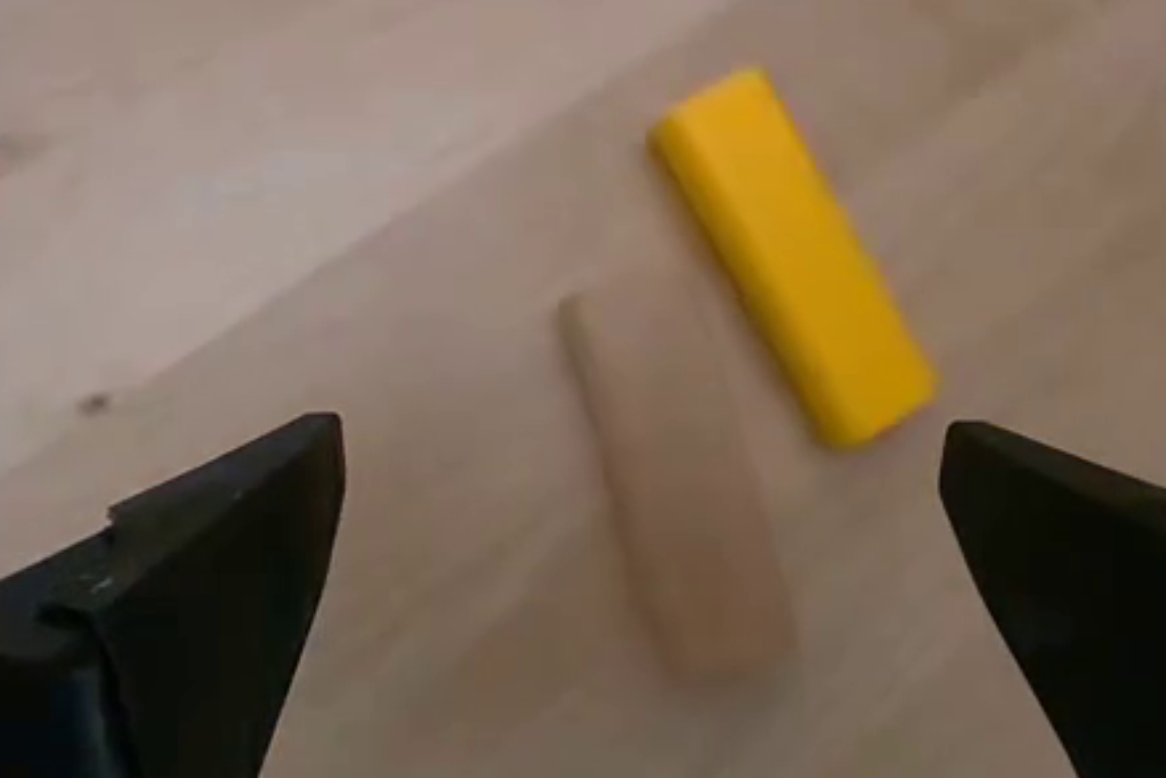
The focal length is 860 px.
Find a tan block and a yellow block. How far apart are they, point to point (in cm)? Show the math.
Tan block: pixel (678, 489), depth ≈ 17.5 cm
Yellow block: pixel (798, 253), depth ≈ 17.0 cm
Difference across the image ≈ 5.3 cm
Depth difference = 17.5 − 17.0 = 0.5 cm
Distance = √(difference across the image² + depth difference²) = √(5.3² + 0.5²) = 5.3 cm
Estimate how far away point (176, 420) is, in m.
0.160
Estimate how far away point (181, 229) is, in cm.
16.4
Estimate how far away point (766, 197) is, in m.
0.170
